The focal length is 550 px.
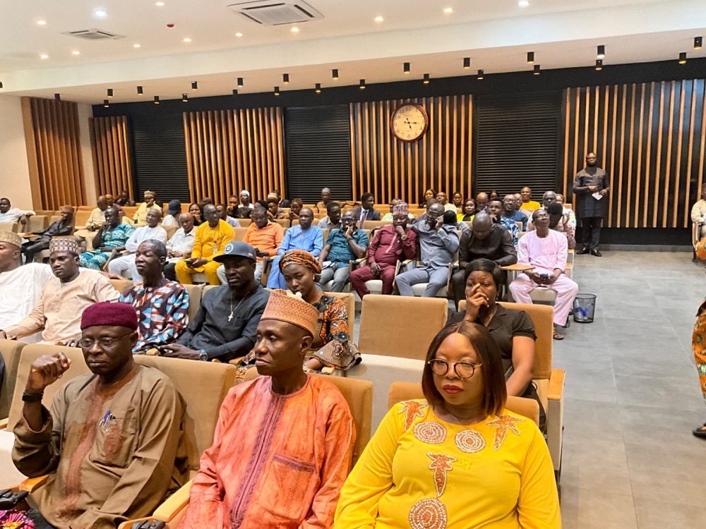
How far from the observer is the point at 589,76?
10.2m

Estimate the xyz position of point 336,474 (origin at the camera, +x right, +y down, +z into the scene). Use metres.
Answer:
(-0.06, 0.72, 1.89)

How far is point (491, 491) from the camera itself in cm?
158

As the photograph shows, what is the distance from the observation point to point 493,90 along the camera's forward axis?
10.8 metres

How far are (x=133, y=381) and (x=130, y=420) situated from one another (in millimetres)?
172

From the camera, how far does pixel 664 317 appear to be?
19.5 feet

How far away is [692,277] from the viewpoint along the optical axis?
788cm

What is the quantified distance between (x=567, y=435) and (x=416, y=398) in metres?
1.80

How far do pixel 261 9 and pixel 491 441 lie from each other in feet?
23.4

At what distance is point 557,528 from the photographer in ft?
5.16

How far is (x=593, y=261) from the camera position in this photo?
9.37 m

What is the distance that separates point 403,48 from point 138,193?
851 centimetres

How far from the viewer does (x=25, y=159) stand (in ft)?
41.5

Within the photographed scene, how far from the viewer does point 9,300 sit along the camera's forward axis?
13.1 ft

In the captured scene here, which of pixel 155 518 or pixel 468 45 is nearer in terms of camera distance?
pixel 155 518

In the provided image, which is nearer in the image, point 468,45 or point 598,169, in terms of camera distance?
point 468,45

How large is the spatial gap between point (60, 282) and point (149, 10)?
5182 millimetres

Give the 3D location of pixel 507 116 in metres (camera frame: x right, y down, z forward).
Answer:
(3.01, -2.90, 10.80)

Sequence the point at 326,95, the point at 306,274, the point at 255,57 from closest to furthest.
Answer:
the point at 306,274 → the point at 255,57 → the point at 326,95

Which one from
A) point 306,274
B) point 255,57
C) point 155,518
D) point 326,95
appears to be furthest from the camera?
point 326,95

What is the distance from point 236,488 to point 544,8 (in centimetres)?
787

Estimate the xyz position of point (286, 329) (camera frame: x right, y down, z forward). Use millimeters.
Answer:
(-238, 233, 1996)

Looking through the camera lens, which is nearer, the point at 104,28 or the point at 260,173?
the point at 104,28
